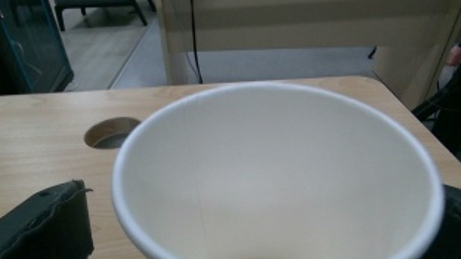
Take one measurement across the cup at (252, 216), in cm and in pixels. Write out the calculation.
True size ~ 5.9 cm
Opposite edges: (118, 216), (441, 216)
Size in the image = 441 - 118 = 323 px
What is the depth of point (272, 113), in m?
0.115
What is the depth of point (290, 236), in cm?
13.1
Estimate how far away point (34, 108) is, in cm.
30.9
